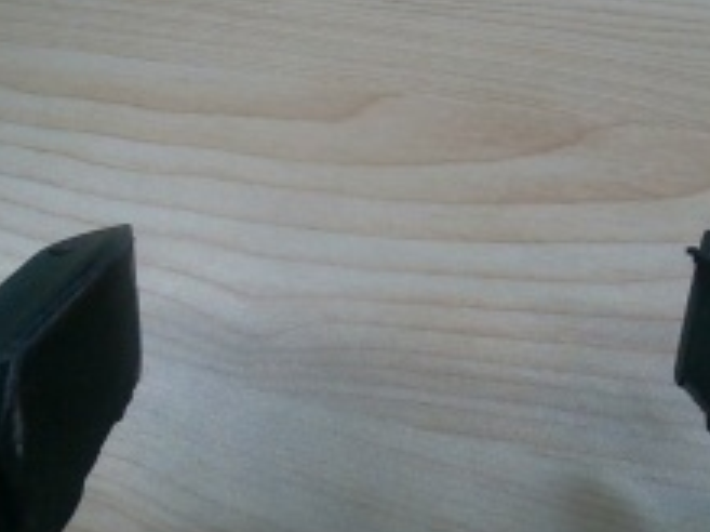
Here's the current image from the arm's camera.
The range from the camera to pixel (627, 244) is 145 millimeters.
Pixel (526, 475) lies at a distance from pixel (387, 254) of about 51 millimeters.
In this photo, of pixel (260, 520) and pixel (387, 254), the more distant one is pixel (387, 254).
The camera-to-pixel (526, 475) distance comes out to 118 millimeters.
